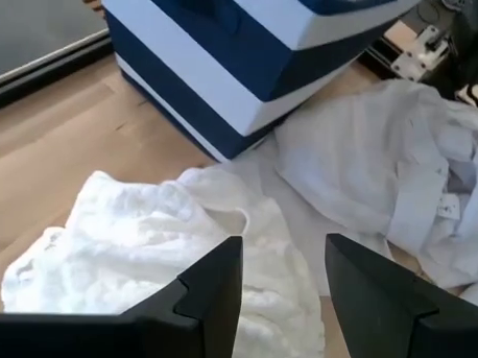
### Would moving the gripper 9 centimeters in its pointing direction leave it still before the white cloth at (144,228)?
yes

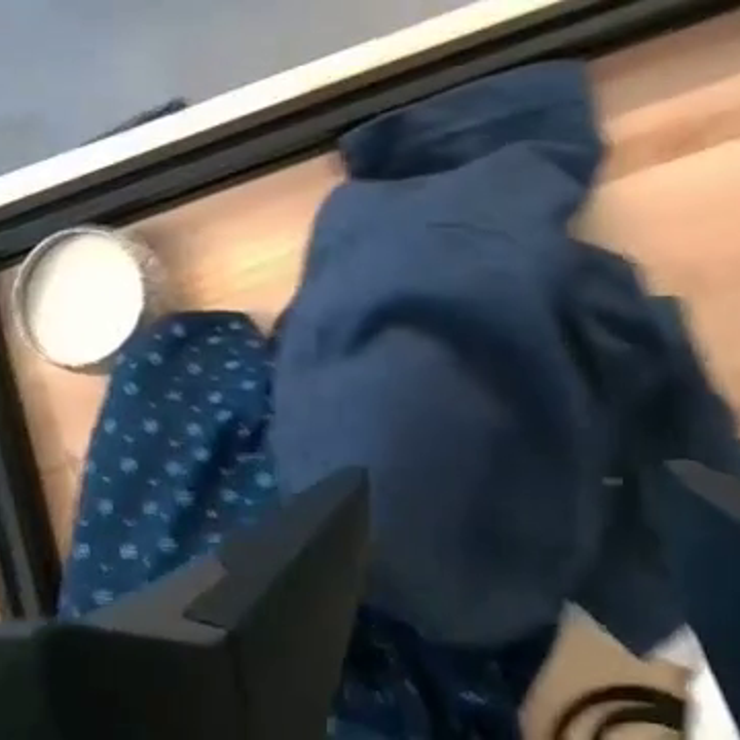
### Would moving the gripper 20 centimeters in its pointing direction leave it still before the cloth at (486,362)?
no

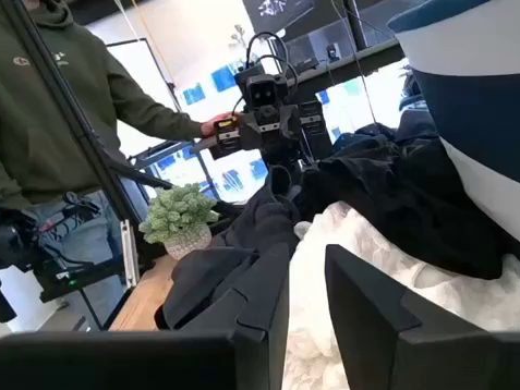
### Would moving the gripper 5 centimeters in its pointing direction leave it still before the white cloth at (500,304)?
yes

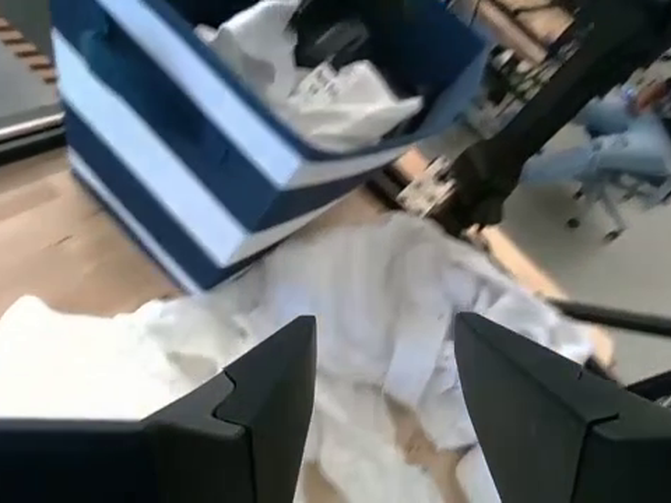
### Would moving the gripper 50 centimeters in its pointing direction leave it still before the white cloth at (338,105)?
no

